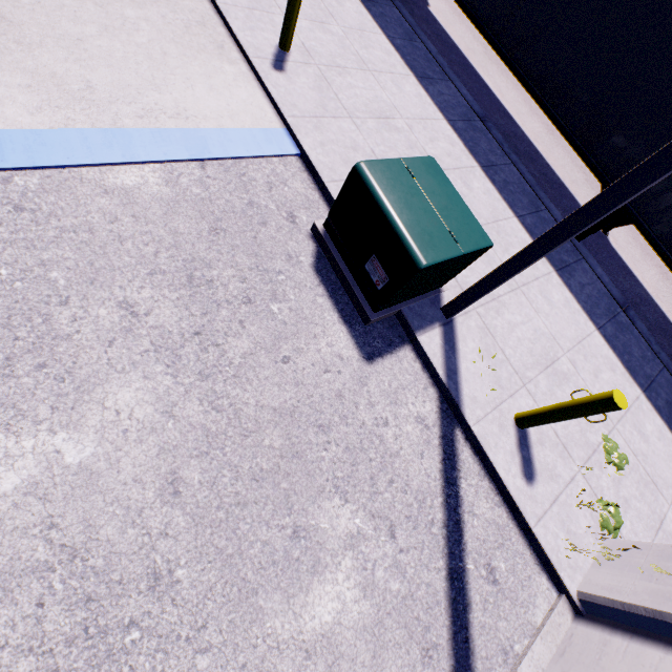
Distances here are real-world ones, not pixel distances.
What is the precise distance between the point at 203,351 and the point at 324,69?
5568mm

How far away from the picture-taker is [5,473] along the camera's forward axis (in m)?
2.40

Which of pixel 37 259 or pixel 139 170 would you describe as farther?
pixel 139 170

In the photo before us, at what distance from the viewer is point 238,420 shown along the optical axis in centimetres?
315

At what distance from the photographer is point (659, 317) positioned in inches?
302

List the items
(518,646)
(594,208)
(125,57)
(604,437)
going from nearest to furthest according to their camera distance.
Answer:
(594,208)
(518,646)
(125,57)
(604,437)

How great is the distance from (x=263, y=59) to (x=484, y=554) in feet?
24.4

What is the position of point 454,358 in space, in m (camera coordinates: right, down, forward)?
(1.52, 0.29, 4.33)

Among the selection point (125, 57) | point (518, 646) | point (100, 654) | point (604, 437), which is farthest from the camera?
point (604, 437)

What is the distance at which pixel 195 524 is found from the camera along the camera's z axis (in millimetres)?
2711

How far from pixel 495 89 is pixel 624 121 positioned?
4.85 meters

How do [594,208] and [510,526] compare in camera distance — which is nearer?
[594,208]

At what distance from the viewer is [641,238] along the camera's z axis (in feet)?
29.9

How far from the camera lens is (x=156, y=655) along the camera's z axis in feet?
7.65

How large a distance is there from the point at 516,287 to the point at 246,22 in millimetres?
6204

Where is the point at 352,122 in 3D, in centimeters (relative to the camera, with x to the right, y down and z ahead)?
(27, -353, 556)

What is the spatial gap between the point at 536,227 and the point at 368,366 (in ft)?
16.5

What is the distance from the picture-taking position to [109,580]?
2.39 meters

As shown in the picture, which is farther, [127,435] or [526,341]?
[526,341]

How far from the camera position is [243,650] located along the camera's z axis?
8.26ft

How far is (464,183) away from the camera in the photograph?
6.17 m

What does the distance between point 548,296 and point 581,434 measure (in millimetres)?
2313

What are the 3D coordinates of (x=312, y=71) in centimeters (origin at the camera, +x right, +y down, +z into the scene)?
(-40, -448, 570)
